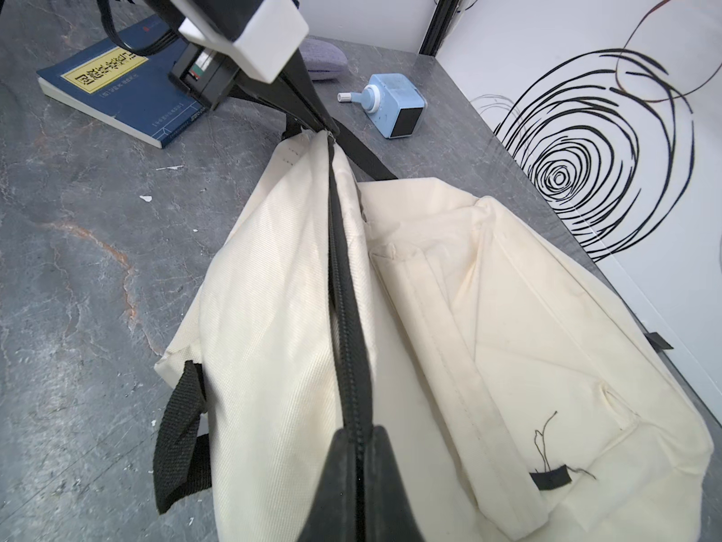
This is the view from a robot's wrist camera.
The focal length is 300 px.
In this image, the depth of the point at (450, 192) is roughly 382 millimetres.
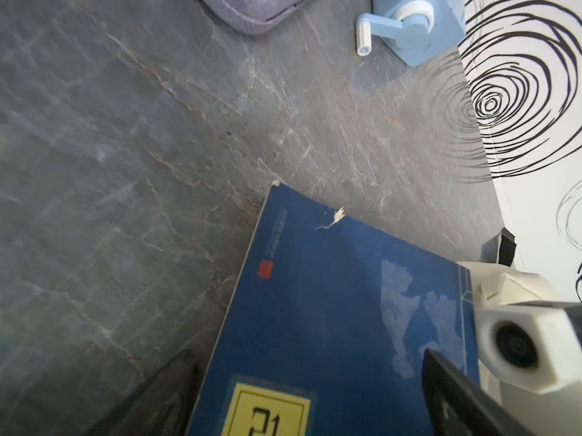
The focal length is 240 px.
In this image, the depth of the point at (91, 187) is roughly 88 millimetres.
